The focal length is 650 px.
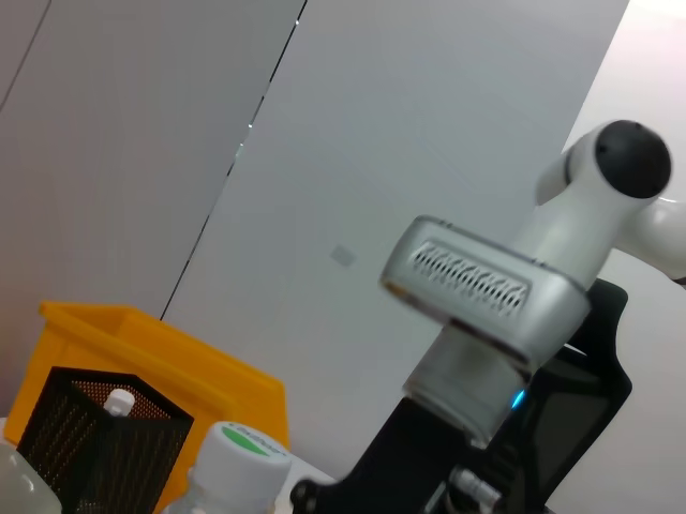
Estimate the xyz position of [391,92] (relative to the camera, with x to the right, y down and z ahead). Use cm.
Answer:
(7.6, -22.6, 88.4)

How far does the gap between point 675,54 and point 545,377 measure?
132.5cm

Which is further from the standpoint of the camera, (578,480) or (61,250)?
(578,480)

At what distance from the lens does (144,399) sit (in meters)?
0.473

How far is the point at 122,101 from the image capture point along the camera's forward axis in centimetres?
65.0

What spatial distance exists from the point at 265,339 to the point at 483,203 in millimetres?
344

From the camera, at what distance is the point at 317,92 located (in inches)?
35.41

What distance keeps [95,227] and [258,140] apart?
29.1 cm

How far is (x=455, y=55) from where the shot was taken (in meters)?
0.873

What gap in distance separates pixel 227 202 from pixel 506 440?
115.5 cm

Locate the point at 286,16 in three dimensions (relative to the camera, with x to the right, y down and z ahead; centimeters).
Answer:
(-6.5, -32.7, 88.2)

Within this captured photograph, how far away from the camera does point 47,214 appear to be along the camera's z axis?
61.9cm

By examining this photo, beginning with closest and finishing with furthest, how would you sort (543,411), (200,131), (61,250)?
(61,250) → (200,131) → (543,411)

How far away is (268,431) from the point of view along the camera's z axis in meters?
0.618

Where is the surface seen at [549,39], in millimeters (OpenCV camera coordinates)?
(278, -287, 855)

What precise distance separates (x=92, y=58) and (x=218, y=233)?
1.154 feet

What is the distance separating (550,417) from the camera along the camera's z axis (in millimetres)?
1706

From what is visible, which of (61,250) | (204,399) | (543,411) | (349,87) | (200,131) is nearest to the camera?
(204,399)

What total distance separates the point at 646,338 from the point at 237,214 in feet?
5.645

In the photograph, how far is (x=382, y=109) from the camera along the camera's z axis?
0.884 meters

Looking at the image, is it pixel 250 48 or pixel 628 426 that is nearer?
pixel 250 48

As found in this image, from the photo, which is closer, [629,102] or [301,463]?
[301,463]

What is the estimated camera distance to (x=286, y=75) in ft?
2.976
